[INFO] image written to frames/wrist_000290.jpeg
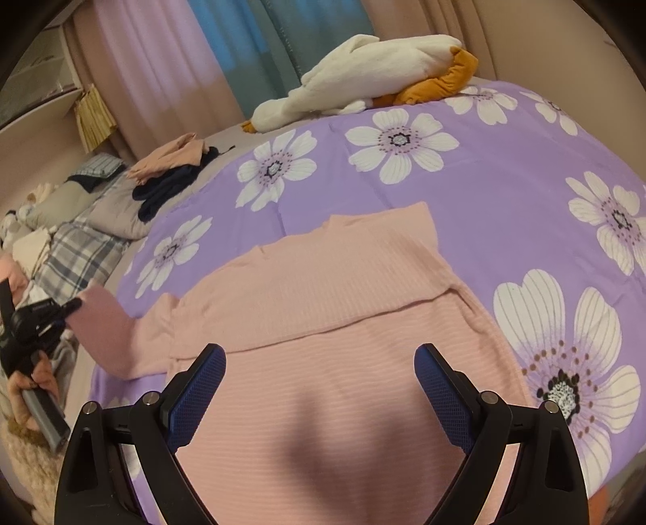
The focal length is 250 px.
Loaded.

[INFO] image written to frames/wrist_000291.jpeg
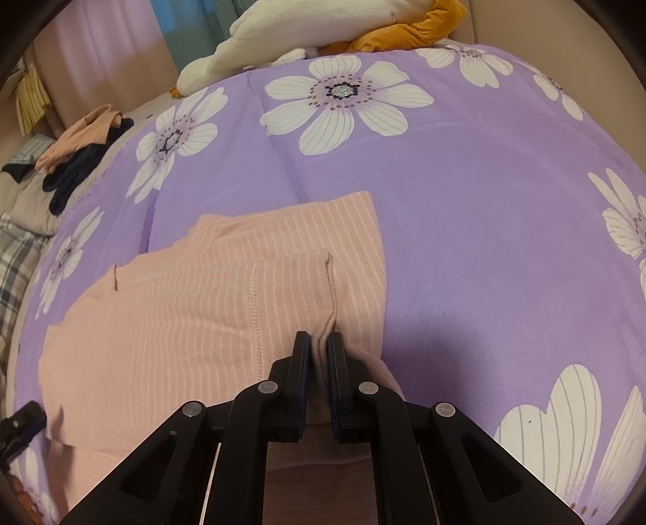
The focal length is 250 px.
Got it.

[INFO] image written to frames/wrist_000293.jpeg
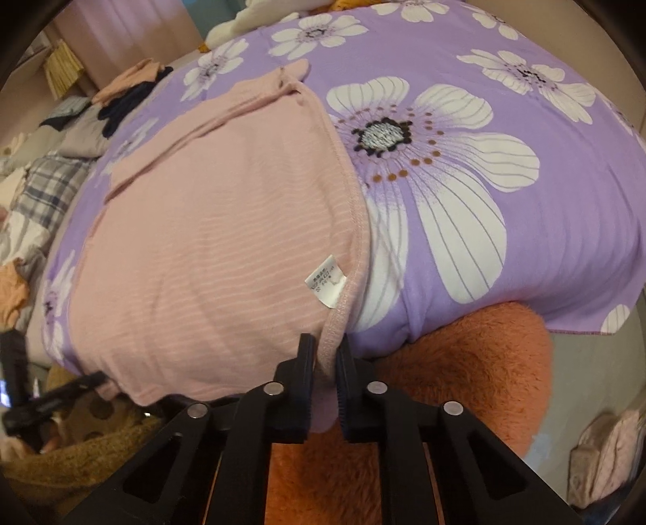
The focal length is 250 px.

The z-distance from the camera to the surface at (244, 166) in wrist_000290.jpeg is 23.1 in.
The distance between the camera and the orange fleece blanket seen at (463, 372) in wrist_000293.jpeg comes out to 4.5 in.
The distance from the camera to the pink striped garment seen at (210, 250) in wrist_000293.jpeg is 5.9 in.
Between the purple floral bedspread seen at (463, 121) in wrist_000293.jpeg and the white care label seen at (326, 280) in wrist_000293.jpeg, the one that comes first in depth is the white care label.
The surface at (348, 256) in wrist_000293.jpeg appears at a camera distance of 4.8 in.
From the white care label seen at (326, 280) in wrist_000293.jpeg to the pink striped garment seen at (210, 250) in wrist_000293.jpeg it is 3.3 in.
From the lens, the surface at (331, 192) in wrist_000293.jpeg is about 5.5 in away.
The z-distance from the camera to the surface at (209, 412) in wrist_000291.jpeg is 2.7 in.
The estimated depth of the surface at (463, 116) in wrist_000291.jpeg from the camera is 8.6 in.
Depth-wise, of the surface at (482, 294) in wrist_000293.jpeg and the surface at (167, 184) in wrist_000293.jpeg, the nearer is the surface at (482, 294) in wrist_000293.jpeg.
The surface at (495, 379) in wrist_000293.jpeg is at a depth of 4.1 in.
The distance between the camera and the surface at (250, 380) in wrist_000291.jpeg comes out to 4.2 in.
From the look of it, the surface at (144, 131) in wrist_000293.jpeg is 18.3 in from the camera.
